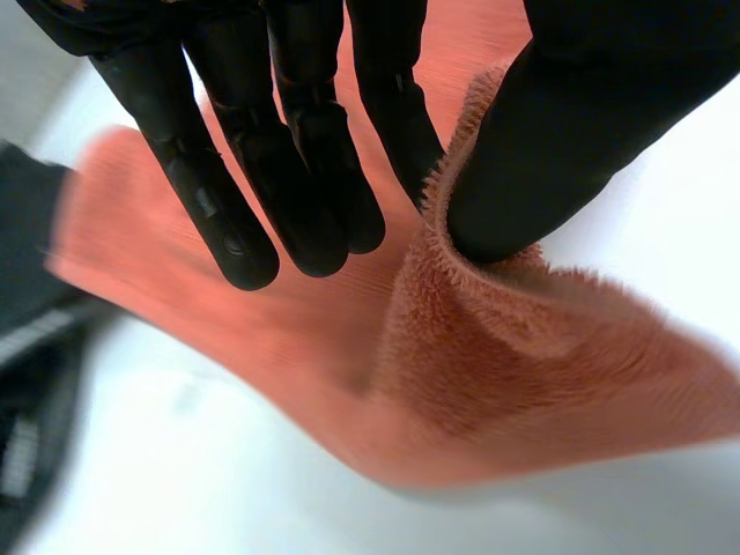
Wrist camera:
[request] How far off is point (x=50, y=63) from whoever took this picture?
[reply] approx. 62.1 cm
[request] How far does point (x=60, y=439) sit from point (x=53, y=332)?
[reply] approx. 7.0 cm
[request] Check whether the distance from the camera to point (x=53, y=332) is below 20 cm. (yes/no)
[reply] no
